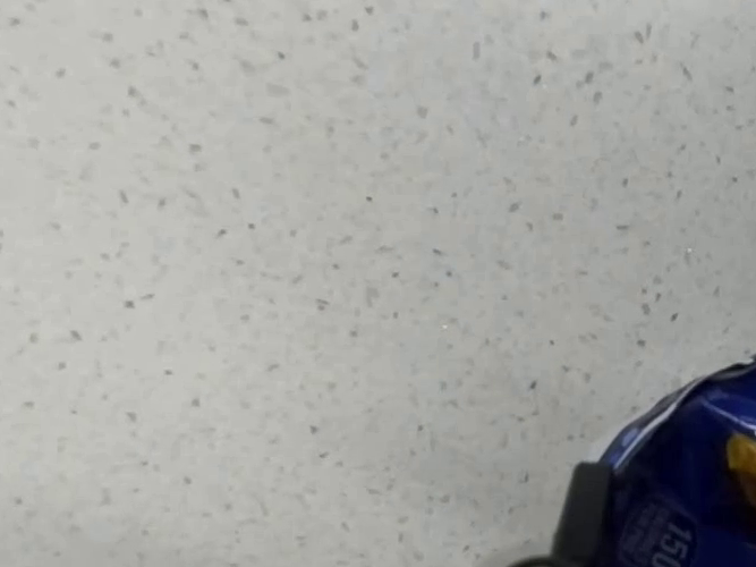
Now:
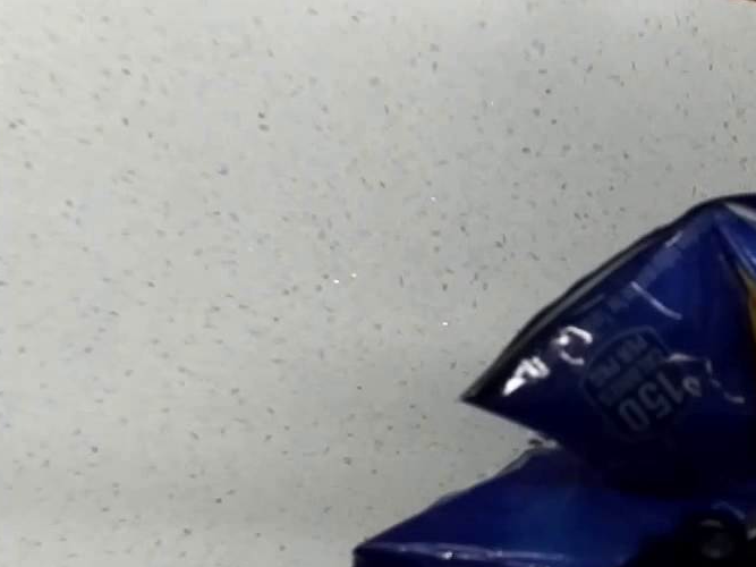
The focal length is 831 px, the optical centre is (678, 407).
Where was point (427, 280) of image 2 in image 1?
[529, 56]
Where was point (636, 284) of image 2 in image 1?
moved
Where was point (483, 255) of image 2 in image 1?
[624, 41]
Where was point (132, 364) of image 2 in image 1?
[72, 57]
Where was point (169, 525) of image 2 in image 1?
[58, 317]
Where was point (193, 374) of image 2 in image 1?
[151, 99]
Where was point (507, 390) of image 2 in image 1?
moved
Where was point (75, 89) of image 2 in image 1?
out of view
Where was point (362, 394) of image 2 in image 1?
[380, 207]
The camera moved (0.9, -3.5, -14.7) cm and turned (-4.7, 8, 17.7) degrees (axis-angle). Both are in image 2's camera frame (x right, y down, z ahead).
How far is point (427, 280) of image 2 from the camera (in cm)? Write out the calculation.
In image 1: (529, 56)
Lens distortion: small
Corrected for the turn = (529, 56) rotated by (4.7, -8, -17.7) degrees = (278, 42)
Disparity in y = 42 − 280 = -238 px
Pixels from centre = 42 − 407 = -365 px
Depth = (focal length × move down − pixels from centre × move ahead) / disparity = (831 × (-3.5) − (-365) × (-14.7)) / (-238) = (-2908.5 − 5365.5) / (-238) = -8274 / (-238) = 34.8 cm
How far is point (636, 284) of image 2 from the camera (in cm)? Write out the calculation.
In image 1: it moved, so can't triangulate
Depth ≈ 14.3 cm
